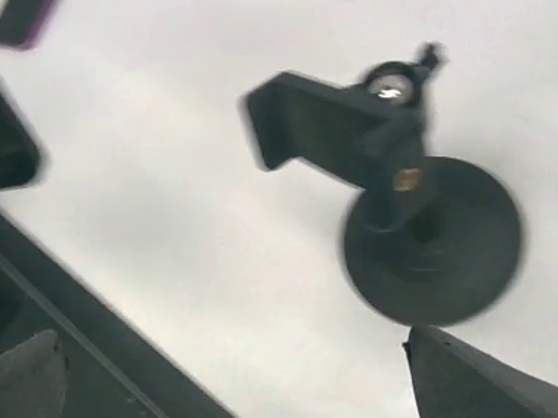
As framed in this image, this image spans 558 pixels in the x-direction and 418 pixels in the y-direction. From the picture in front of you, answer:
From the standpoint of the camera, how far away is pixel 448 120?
1.331 ft

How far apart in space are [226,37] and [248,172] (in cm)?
13.3

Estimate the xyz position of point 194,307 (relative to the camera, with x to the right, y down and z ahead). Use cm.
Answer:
(-6.2, 7.2, 41.3)

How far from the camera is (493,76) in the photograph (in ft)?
1.336

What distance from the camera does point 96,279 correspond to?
0.452 m

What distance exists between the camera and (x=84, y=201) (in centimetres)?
48.8

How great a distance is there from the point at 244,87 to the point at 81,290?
0.687ft

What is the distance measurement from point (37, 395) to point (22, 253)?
40.9 centimetres

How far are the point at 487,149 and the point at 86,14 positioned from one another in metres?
0.409

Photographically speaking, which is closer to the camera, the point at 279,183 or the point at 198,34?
the point at 279,183

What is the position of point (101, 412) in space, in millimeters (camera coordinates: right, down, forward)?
(-130, 149, 401)

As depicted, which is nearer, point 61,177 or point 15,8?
point 61,177

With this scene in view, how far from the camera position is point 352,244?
1.260 ft

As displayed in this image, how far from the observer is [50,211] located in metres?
0.497

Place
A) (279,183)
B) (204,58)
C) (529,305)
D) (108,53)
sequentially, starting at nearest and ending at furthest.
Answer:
(529,305) → (279,183) → (204,58) → (108,53)

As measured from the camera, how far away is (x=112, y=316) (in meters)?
0.434

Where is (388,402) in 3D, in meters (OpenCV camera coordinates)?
(0.067, 0.118, 0.344)

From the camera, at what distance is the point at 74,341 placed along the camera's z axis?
0.434m

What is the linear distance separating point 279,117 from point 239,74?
26.7 centimetres

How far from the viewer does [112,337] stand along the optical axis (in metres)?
0.426

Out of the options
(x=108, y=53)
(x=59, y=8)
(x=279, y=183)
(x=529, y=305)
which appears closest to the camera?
(x=529, y=305)

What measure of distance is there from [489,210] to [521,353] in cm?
8.8

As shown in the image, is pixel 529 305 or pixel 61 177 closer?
pixel 529 305
